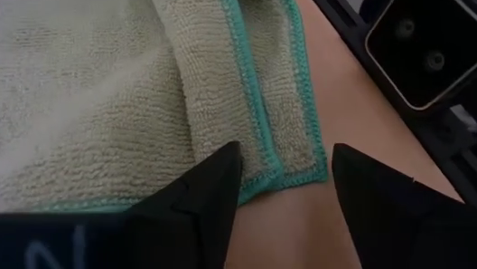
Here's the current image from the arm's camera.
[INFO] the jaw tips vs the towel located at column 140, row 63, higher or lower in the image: Lower.
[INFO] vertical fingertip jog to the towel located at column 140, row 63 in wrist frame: 33mm up.
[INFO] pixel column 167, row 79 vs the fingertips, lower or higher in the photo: Higher.
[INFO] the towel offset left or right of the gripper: 58mm left.
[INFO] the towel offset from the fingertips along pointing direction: 16mm.
